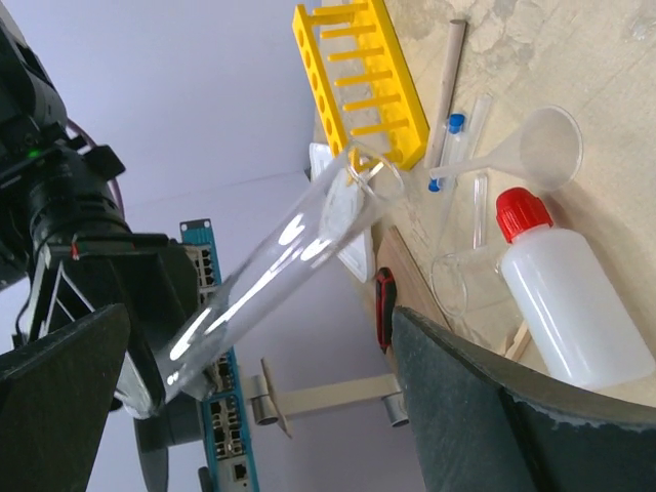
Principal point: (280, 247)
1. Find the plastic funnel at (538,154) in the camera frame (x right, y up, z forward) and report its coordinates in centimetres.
(20.5, 7.4, 34.8)
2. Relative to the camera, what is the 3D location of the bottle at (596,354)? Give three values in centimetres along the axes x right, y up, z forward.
(20.0, -6.7, 27.8)
